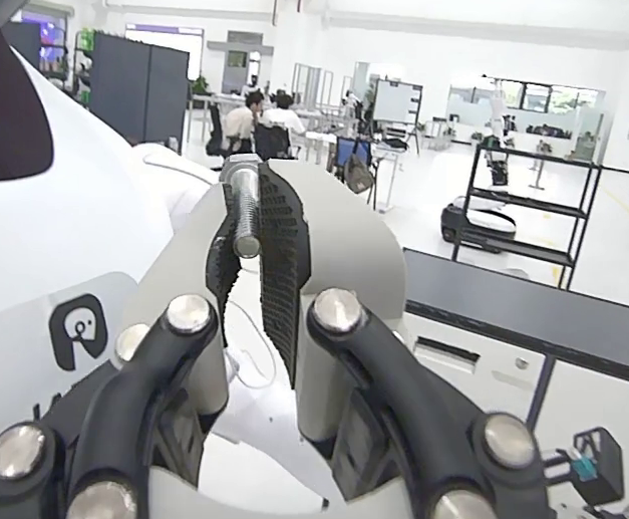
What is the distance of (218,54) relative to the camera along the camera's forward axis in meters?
6.59

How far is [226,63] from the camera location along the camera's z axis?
21.653ft

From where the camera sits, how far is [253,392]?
0.63 m

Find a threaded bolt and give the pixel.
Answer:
(242, 205)

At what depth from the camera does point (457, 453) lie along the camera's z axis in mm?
70

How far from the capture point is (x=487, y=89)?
261.23 inches

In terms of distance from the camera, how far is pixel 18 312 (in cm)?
20.4

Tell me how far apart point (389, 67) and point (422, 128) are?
42.60 inches

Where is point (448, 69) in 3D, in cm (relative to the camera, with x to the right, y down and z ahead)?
(187.7, -269.2, 672.2)

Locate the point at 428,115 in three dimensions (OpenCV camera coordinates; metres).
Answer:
(1.561, -2.009, 6.729)

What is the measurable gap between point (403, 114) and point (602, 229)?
2682mm

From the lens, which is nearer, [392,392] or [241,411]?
[392,392]

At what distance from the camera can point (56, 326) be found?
0.715ft

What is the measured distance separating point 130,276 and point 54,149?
0.260ft

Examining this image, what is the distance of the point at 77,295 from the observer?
0.23 m

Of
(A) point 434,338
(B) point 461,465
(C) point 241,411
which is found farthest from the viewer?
(A) point 434,338

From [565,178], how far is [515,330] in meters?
5.08
